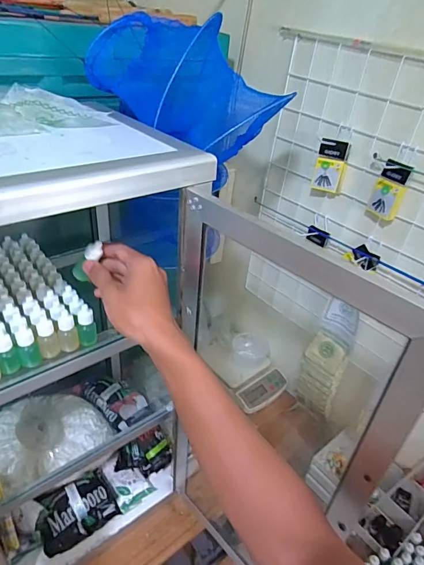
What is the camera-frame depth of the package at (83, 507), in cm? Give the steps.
Edge pixels: (37, 530), (112, 491)
Actual size across the line of sight ≈ 15.3 cm
Size in the image = sqrt((112 - 37)^2 + (530 - 491)^2) = 85 px
Focal length ≈ 390 px
Distance from the camera = focal length * actual size / size in the image = 390 * 15.3 / 85 = 70.2 cm
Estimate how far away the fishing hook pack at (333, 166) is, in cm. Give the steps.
Edge pixels: (336, 140), (323, 192)
Actual size across the line of sight ≈ 10.4 cm
Size in the image = sqrt((336 - 323)^2 + (192 - 140)^2) = 54 px
Distance from the camera = focal length * actual size / size in the image = 390 * 10.4 / 54 = 75.1 cm
